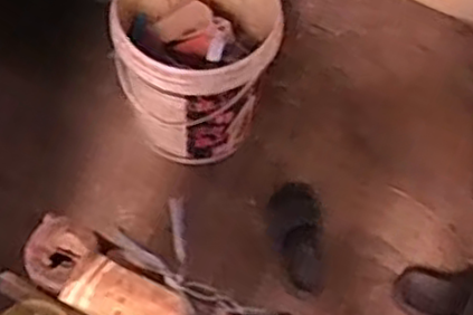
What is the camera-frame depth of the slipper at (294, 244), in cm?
157.3
